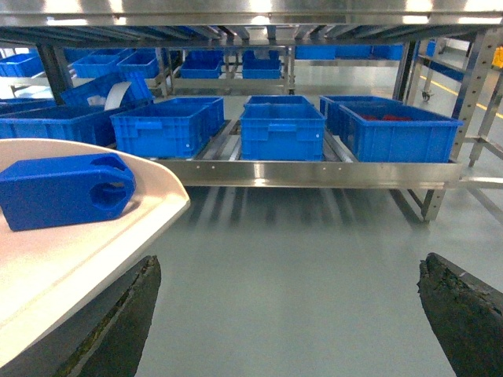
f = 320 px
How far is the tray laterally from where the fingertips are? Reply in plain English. Roughly 151 mm to the left.
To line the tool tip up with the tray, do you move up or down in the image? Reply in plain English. It has to go down to point at the tray.
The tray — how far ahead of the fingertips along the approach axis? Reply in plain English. Around 84 mm forward.
